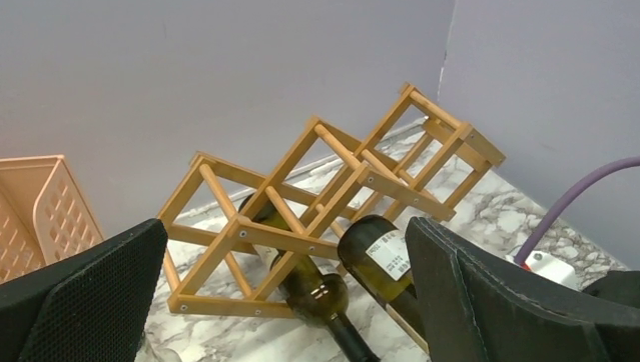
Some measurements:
Operator: How far into the scene is the spot at (436, 78), counting from the camera?
Robot: Maybe 91.1 cm.
Operator: How far into the scene is the spot at (512, 57), counting from the camera?
Robot: Maybe 75.9 cm.
Operator: How far into the scene is the spot at (77, 229), counting from the camera?
Robot: Maybe 46.1 cm.
Operator: How far into the scene is the spot at (70, 35), counting from the camera?
Robot: Maybe 49.5 cm.
Operator: How far into the scene is the spot at (49, 308), counting from the camera?
Robot: Maybe 8.0 cm.
Operator: How far into the scene is the spot at (41, 72), counting from the camera?
Robot: Maybe 50.2 cm.
Operator: Tell me the distance from the camera to the spot at (391, 353).
Robot: Its depth is about 57.0 cm.
Operator: Distance from the spot at (512, 57) to the spot at (41, 72)?
Robot: 72.0 cm
